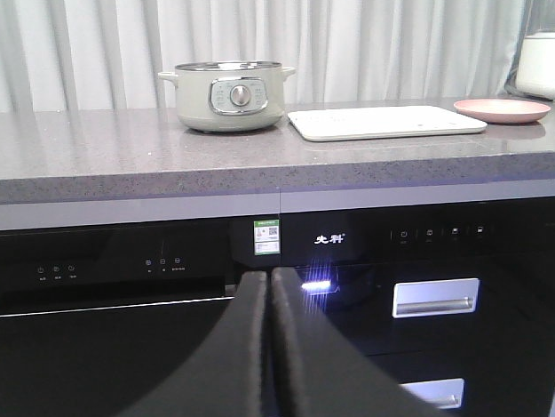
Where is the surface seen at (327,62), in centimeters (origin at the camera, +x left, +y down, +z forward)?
(-14.6, -42.7, 128.0)

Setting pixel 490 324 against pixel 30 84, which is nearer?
pixel 490 324

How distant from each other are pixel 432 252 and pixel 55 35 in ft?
3.667

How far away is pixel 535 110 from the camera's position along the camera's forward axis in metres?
1.006

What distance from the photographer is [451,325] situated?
0.887 meters

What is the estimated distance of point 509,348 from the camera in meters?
0.926

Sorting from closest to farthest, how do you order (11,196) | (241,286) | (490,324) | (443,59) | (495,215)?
(241,286) → (11,196) → (495,215) → (490,324) → (443,59)

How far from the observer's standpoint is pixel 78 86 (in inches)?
48.42

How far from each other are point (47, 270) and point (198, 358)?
2.494ft

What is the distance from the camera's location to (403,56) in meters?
1.305

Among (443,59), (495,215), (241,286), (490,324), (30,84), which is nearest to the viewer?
(241,286)

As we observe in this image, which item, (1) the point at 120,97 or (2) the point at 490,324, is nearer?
(2) the point at 490,324

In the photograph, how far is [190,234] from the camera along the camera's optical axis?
0.749 metres

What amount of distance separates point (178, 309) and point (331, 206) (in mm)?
321

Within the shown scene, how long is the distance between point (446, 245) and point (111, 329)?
617mm

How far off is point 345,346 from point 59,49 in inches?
53.85

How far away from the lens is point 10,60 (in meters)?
1.201

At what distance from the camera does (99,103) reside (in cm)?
125.8

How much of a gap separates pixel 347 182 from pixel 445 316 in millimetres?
353

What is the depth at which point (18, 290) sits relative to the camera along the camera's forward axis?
74.0 cm

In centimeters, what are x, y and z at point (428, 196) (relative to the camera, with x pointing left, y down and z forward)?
(-26.1, -2.2, 77.2)

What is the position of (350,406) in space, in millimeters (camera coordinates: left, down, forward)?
(-10, 27, 62)
